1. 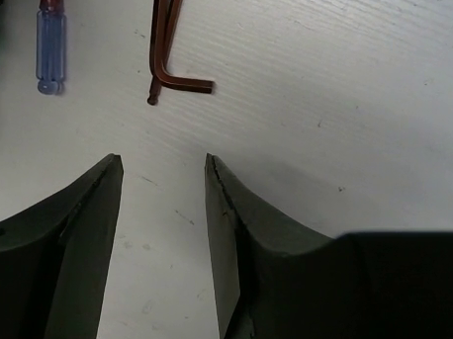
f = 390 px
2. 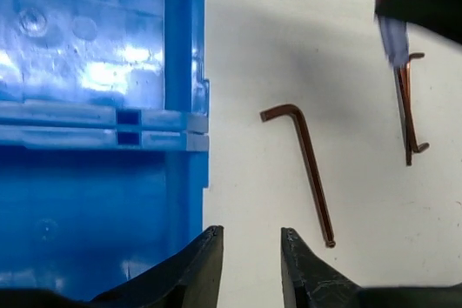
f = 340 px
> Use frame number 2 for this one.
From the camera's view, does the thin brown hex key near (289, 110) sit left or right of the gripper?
Right.
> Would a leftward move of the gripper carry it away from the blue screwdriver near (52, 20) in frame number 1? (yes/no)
No.
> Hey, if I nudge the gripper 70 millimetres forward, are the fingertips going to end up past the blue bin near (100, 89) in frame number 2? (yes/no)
No.
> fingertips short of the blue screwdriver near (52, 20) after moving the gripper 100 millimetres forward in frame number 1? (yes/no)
Yes.
